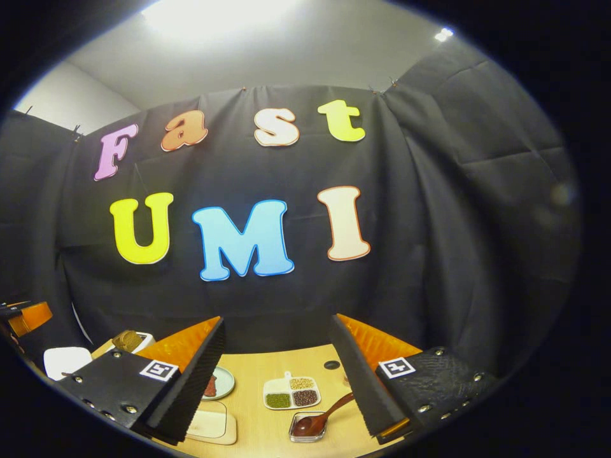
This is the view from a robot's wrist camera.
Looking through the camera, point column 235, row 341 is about 65 cm away.
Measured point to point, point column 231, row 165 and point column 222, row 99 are 45 cm apart.
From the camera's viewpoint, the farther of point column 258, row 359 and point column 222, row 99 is point column 222, row 99.
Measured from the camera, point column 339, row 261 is 75 cm away.
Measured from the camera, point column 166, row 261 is 62 cm away.
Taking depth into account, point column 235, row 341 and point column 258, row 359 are 13 cm apart.
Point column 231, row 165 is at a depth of 71 cm.
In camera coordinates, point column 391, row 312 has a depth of 72 cm.
